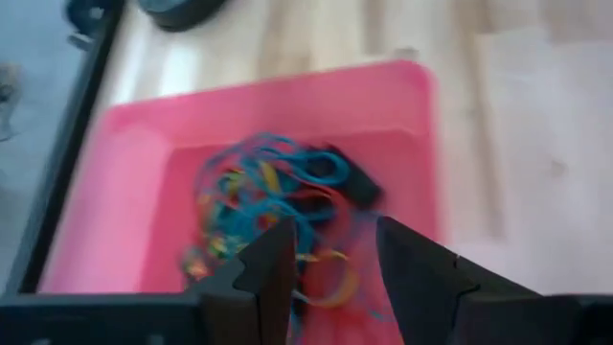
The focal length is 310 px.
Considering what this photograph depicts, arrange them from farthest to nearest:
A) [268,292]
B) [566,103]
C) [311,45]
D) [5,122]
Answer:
[5,122] → [311,45] → [566,103] → [268,292]

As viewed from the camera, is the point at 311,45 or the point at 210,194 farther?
the point at 311,45

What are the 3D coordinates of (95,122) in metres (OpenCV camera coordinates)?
(-0.246, -0.061, 0.352)

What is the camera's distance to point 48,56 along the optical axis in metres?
2.121

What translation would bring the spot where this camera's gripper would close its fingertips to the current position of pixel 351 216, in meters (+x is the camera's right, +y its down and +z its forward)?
(0.019, 0.009, 0.104)

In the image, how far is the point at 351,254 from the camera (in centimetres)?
21.2

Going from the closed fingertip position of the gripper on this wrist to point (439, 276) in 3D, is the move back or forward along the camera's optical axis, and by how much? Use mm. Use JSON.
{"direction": "back", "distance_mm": 44}

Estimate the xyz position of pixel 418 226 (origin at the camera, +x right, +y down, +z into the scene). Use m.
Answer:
(0.072, 0.034, 0.206)

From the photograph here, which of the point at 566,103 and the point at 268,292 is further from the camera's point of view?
the point at 566,103

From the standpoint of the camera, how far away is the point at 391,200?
0.216 metres

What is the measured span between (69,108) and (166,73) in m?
0.122

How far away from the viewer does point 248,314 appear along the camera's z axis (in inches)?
2.02

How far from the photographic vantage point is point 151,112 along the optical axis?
0.247 m

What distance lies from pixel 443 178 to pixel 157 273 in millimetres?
241

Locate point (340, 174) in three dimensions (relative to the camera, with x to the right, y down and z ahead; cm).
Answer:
(2.1, 0.0, 20.8)

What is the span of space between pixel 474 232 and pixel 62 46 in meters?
2.778

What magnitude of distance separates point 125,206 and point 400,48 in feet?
0.876

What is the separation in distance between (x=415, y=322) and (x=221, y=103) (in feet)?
0.648

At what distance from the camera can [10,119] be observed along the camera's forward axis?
202.3cm

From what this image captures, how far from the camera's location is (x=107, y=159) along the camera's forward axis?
24.9 cm

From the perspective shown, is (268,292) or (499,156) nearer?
(268,292)

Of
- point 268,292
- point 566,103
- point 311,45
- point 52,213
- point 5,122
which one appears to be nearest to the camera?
point 268,292

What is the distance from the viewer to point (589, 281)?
0.552 ft

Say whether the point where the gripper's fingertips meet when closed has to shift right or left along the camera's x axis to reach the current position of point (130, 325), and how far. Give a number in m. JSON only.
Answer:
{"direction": "left", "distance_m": 0.031}

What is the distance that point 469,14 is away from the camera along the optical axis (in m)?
0.242

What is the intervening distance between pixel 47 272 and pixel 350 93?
0.333 m

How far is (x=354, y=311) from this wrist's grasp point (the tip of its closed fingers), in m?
0.116
